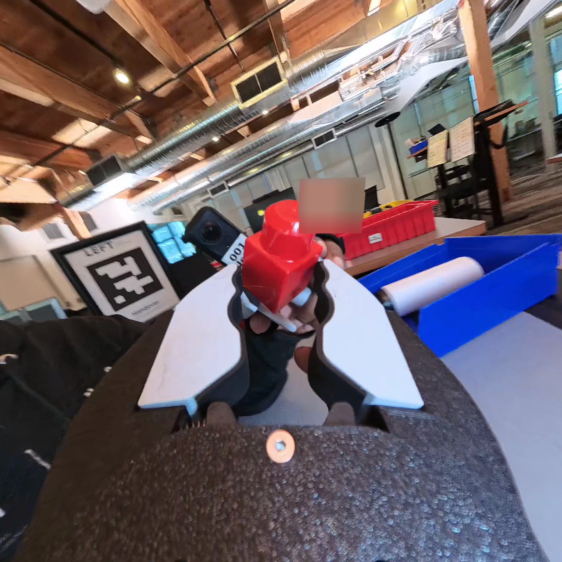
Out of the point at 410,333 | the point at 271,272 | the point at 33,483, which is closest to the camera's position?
the point at 410,333

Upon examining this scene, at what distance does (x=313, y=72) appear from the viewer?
10.160ft

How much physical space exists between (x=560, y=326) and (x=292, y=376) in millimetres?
417

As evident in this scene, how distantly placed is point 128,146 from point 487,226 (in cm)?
553.9

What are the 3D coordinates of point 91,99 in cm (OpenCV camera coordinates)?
(-241.1, -230.0, 299.5)

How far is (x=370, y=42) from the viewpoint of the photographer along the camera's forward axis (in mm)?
2942

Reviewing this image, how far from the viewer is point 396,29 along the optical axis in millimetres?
2891

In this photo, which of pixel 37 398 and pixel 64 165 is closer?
pixel 37 398

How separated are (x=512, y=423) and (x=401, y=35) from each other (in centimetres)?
453.1

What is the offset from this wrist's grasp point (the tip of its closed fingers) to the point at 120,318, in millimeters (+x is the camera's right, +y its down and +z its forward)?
(-292, 76, 285)

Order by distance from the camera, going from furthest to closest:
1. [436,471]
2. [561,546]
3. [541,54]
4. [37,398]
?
[541,54] → [37,398] → [561,546] → [436,471]

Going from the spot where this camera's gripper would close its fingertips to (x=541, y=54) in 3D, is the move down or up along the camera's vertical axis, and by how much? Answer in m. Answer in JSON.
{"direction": "up", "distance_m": 3.466}

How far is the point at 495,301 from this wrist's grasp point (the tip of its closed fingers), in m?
0.407

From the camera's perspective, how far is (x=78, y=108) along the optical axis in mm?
2793

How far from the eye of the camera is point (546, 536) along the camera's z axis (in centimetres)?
17.7

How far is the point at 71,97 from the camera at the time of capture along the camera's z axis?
108.17 inches

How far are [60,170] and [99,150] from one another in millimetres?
701

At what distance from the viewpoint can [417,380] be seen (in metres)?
0.067

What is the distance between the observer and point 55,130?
333.2 cm

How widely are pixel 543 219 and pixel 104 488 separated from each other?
3.797 m

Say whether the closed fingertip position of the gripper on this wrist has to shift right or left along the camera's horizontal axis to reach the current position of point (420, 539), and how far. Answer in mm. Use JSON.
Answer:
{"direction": "right", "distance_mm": 23}

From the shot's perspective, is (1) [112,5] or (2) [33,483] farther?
(1) [112,5]

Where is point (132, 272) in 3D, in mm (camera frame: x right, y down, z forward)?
(-457, -25, 725)

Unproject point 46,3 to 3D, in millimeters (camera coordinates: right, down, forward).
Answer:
(-2035, -2414, 2048)

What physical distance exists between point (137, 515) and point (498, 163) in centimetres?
489.0

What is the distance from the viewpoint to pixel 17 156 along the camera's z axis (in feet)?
10.292

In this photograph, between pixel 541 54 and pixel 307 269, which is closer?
pixel 307 269
